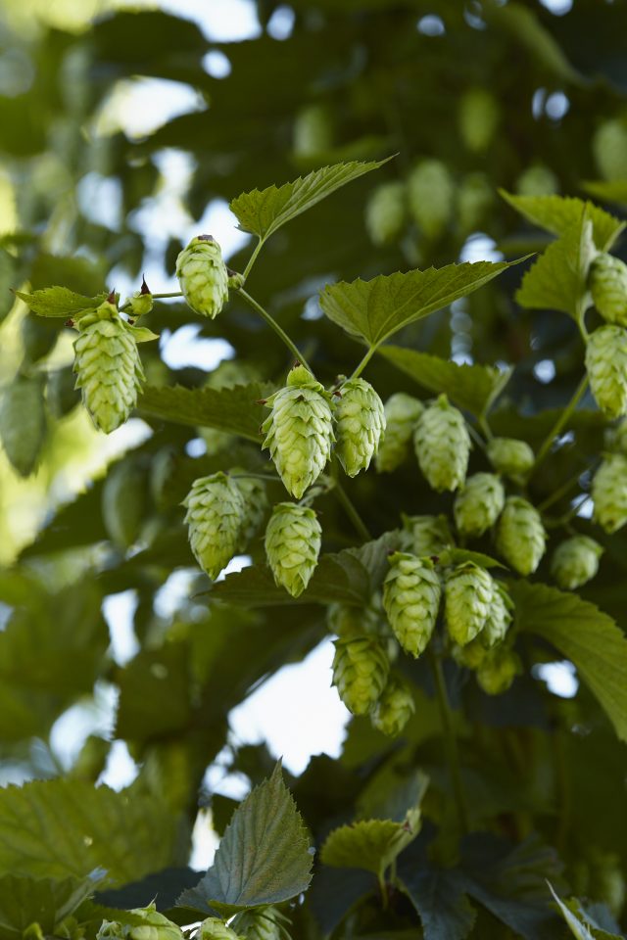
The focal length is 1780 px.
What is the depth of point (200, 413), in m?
0.604
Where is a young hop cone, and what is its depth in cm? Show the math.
Pixel: (299, 431)
Edge pixels: (298, 498), (301, 365)
Span in pixels = sqrt((301 - 298)^2 + (498 - 365)^2) = 133 px
Real span ≈ 3.9 cm
Distance = focal length * real span / span in pixels = 1780 * 3.9 / 133 = 52.2 cm
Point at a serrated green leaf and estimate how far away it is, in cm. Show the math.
Pixel: (295, 196)
Edge pixels: (238, 219), (389, 157)
Span in pixels = sqrt((389 - 238)^2 + (219 - 157)^2) = 163 px
Real span ≈ 5.2 cm
Distance = focal length * real span / span in pixels = 1780 * 5.2 / 163 = 56.8 cm
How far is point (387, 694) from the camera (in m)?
0.593
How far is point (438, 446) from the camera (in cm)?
61.1
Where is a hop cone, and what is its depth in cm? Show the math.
Pixel: (107, 366)
Edge pixels: (101, 304), (113, 430)
Span in pixels = sqrt((113 - 101)^2 + (430 - 304)^2) = 127 px
Real span ≈ 3.8 cm
Distance = focal length * real span / span in pixels = 1780 * 3.8 / 127 = 53.3 cm
